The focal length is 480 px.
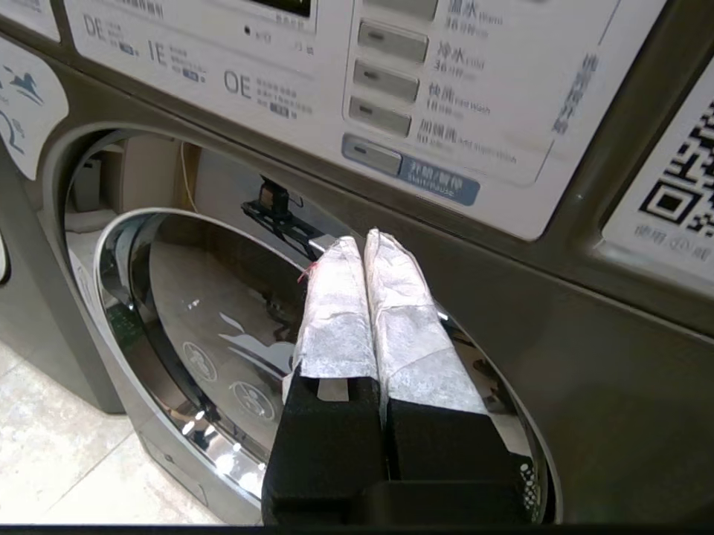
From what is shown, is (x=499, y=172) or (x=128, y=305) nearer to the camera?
(x=499, y=172)

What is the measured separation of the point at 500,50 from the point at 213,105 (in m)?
0.150

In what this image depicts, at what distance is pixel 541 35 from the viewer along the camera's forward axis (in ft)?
0.534

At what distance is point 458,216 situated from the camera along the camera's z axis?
0.223m

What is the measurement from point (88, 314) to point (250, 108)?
48.9cm

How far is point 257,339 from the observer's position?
0.432 meters

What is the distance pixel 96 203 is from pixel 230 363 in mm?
199

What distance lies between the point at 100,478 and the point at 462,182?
102.2cm

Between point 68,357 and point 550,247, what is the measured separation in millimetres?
944

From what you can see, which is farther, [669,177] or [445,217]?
[445,217]

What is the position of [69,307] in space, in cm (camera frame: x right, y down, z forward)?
(-46.8, 6.6, 75.0)

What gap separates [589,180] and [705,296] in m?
0.065

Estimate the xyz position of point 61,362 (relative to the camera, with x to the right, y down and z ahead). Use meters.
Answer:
(-0.594, 0.192, 0.923)

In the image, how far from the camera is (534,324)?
24.4 centimetres

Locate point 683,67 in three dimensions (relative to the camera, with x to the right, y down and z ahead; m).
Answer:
(0.100, -0.062, 0.152)

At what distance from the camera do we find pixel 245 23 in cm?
21.1

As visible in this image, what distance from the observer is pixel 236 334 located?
0.442m

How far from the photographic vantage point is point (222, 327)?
0.450 metres

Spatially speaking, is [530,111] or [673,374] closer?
[530,111]

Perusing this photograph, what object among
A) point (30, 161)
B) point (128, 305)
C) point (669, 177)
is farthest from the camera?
point (128, 305)

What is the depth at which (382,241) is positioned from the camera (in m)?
0.121

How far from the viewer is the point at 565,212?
19.8 cm

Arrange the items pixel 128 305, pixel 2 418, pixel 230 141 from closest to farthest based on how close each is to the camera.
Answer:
1. pixel 230 141
2. pixel 128 305
3. pixel 2 418
